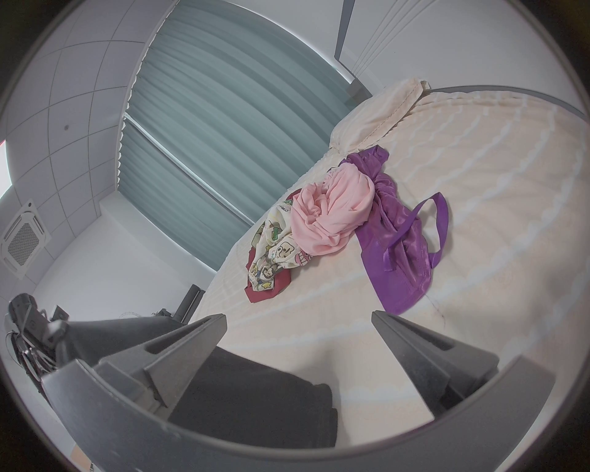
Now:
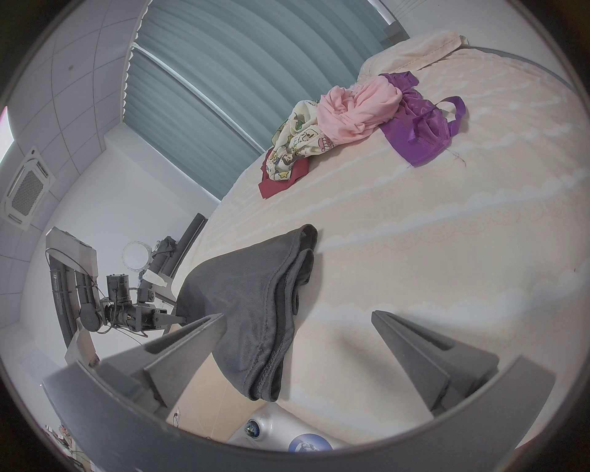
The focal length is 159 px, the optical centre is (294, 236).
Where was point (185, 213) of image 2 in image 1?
[181, 284]
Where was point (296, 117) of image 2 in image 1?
[271, 225]
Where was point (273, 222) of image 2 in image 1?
[261, 341]
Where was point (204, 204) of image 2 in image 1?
[199, 275]
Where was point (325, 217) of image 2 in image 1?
[307, 358]
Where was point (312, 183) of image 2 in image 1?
[295, 302]
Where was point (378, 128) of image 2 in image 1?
[354, 234]
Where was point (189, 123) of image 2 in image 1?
[180, 197]
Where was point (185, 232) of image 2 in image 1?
[180, 303]
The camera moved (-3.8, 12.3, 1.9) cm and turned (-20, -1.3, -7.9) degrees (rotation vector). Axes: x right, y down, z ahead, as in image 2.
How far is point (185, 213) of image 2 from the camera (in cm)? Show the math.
Match in image 1: (181, 284)
Lens distortion: too large to triangulate
Depth by eye: about 243.5 cm
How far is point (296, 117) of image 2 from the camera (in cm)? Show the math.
Match in image 1: (271, 225)
Lens distortion: too large to triangulate
Depth by eye: about 32.1 cm
